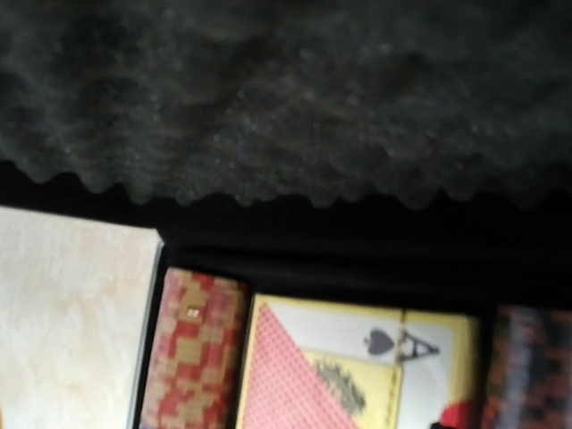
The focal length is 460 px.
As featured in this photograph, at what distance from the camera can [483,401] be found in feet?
0.42

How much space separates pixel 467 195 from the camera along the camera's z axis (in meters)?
0.13

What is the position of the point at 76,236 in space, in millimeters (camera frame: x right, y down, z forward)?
(-148, 16, 313)

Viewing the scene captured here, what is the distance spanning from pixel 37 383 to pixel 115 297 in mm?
106

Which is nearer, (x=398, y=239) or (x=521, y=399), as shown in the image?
(x=521, y=399)

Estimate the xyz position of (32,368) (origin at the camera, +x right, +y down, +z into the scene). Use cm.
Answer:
(-18.6, 11.5, 30.5)

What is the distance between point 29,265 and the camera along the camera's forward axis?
34.0cm

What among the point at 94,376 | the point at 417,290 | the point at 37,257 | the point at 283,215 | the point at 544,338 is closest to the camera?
the point at 544,338

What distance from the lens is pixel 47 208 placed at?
0.536 feet

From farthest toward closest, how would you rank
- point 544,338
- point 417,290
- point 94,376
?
point 94,376 > point 417,290 > point 544,338

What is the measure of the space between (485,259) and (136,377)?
16.3 centimetres

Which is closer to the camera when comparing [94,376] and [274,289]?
[274,289]

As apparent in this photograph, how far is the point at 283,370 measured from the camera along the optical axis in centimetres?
17.1

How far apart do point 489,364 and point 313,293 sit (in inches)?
2.71

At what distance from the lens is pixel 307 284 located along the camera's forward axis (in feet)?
0.56

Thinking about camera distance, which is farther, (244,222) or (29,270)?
(29,270)

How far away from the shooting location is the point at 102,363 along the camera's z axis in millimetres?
265

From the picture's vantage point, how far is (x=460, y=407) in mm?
128

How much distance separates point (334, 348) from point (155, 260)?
0.331ft

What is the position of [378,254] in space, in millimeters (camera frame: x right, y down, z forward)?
(32, 13, 151)

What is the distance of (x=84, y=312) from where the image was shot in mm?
286

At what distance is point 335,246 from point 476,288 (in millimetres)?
50

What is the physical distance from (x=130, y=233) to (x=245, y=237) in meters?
0.13
